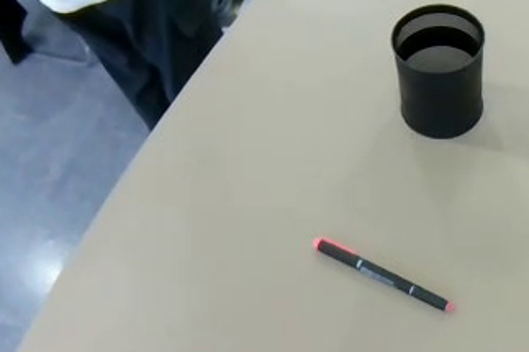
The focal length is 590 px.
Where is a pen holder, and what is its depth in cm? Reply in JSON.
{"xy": [438, 43], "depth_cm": 54.1}
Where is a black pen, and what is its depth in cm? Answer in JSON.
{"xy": [321, 244], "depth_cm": 53.2}
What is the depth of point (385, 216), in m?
0.541
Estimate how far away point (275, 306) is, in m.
0.523
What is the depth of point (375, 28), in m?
0.639
